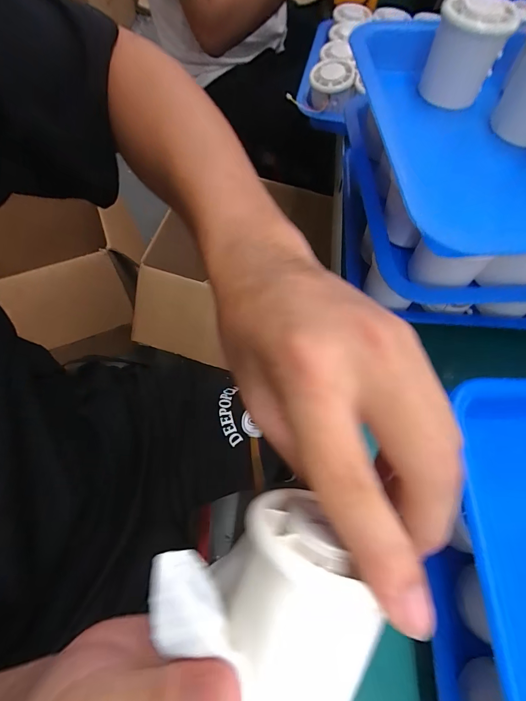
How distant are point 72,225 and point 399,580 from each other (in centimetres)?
91.5

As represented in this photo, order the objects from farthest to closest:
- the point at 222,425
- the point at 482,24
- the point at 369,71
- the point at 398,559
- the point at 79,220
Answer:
the point at 79,220
the point at 222,425
the point at 369,71
the point at 482,24
the point at 398,559

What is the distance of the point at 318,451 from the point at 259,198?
146mm

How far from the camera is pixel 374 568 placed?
94 mm

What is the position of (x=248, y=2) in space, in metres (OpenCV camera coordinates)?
(-0.026, -0.636, 0.641)

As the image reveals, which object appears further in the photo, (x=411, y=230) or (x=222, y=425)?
(x=222, y=425)

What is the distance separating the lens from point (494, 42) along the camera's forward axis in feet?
0.878

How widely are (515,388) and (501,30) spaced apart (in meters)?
0.274

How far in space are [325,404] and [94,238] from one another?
0.870m

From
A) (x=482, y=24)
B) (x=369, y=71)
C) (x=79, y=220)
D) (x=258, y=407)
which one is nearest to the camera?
(x=258, y=407)

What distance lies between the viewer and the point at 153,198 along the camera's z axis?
0.691 m

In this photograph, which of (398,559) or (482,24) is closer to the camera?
(398,559)

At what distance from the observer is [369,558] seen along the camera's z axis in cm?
9.5

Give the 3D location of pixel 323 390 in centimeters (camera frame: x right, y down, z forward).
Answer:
(1.9, 1.3, 10.7)

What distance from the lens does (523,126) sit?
270 millimetres

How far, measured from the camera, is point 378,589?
0.094 meters

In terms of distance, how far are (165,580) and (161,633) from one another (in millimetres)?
17

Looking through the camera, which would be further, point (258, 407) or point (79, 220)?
point (79, 220)

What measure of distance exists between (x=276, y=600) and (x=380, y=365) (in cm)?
8.0

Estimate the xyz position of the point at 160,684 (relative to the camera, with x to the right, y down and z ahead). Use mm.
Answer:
(-33, 107, 109)

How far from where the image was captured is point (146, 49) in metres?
0.230

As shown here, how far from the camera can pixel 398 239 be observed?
30.8 cm

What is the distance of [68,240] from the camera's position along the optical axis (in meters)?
0.823
